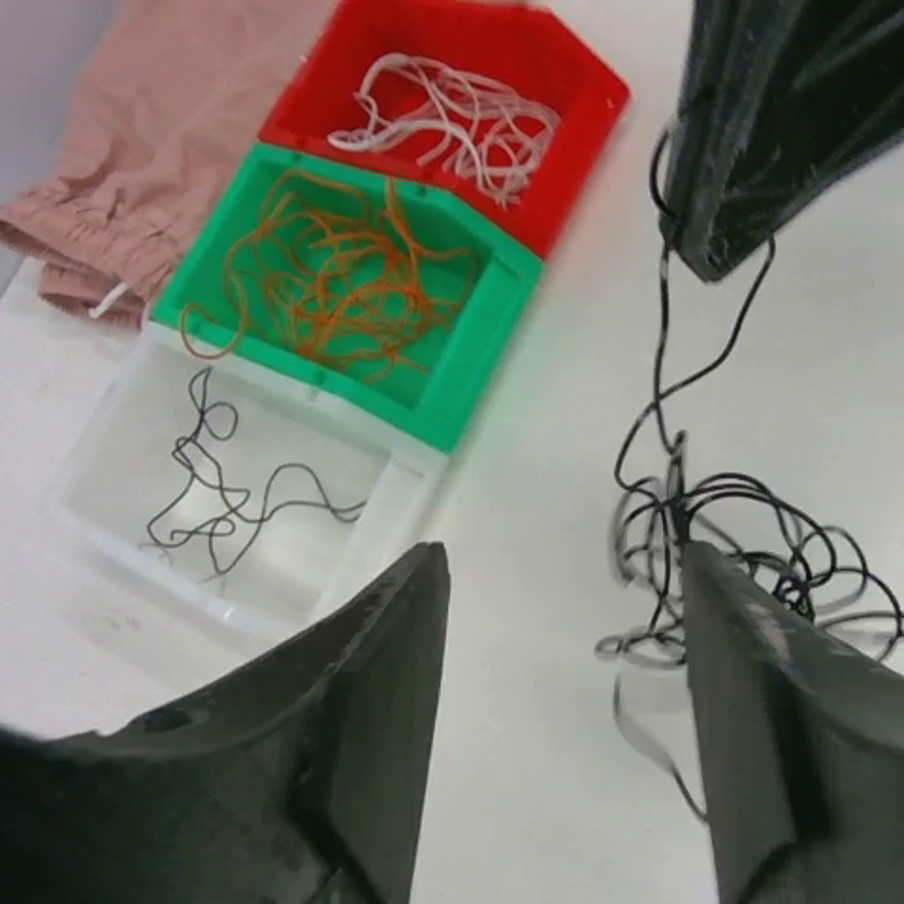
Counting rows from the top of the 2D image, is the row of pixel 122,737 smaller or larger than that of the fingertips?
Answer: larger
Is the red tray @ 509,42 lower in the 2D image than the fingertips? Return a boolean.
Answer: false
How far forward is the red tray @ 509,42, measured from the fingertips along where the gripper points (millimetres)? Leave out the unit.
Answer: 402
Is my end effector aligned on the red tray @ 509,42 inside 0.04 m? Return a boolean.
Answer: false
